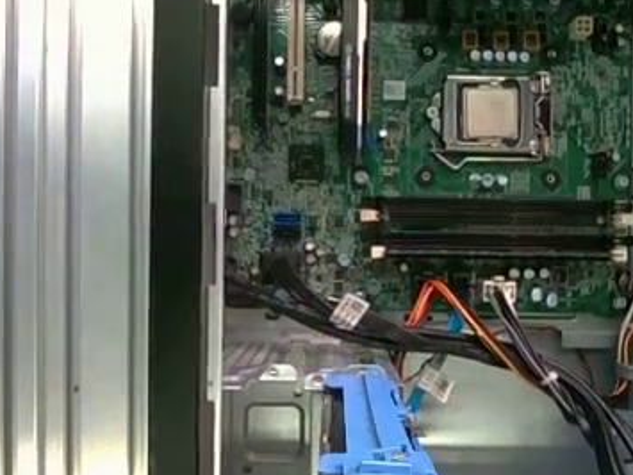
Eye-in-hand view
Please report the distance between the lens and the cage floor located at 514,440. Give it in meters.

0.436

Give me the depth of the spot at 557,358. Give it in meters.

0.428

Let me know the depth of the spot at 409,391. Give it in meters.

0.380

